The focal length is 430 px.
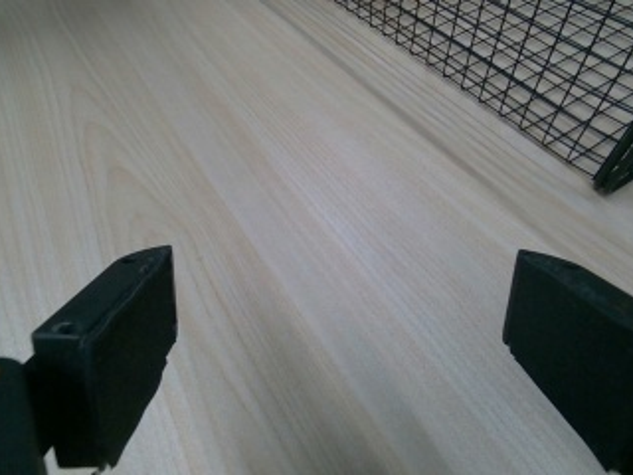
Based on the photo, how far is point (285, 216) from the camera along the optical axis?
188mm

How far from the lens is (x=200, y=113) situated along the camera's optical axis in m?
0.23

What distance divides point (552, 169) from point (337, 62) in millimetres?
129

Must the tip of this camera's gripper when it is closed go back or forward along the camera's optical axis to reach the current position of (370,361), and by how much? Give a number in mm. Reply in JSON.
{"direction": "forward", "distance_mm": 38}

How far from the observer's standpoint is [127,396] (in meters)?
0.07

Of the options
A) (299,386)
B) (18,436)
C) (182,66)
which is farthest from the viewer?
(182,66)

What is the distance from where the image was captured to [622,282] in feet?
0.53

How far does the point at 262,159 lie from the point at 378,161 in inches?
2.20

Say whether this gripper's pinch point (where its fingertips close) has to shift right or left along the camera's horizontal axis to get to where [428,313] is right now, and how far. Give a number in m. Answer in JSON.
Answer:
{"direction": "right", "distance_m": 0.037}

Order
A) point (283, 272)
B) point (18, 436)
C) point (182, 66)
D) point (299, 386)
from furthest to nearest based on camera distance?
1. point (182, 66)
2. point (283, 272)
3. point (299, 386)
4. point (18, 436)

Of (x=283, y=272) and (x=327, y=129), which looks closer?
(x=283, y=272)

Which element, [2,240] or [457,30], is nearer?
[2,240]

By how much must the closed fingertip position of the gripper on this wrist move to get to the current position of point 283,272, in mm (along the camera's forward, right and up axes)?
(59, -17, -7)

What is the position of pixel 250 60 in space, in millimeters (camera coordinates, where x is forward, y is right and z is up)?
(256, -40, 106)

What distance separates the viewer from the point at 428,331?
0.15 meters

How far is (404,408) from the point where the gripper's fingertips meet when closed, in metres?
0.06

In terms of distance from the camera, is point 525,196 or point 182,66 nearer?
point 525,196

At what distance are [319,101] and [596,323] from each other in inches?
7.27

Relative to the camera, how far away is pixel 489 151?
0.20 metres

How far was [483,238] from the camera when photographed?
0.18 meters

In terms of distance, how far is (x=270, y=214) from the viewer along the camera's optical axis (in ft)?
0.62

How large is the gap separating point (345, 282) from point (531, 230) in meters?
0.08

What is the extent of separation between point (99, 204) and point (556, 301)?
188mm

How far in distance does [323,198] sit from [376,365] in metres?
0.08

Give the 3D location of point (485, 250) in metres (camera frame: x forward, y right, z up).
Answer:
(0.173, 0.067, -0.005)

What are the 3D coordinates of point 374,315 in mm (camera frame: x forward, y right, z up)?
(160, 21, -29)

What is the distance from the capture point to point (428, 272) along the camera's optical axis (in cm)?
16.9
